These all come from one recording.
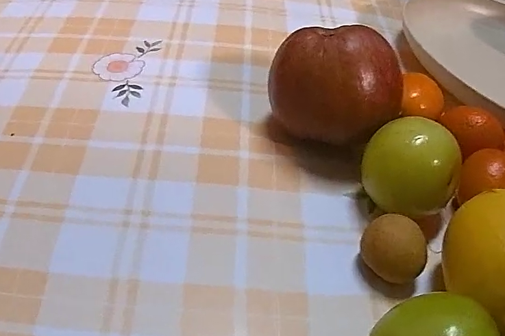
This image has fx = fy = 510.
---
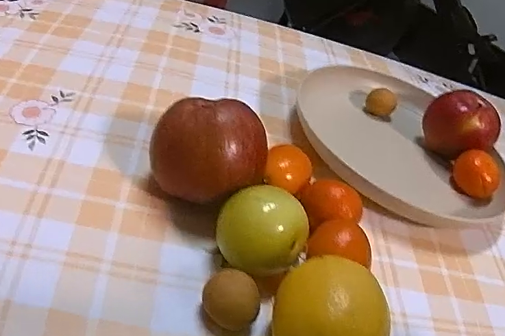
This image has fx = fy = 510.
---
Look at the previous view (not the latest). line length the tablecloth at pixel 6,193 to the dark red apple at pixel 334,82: 15.9 centimetres
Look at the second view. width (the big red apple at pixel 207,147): 6.4 centimetres
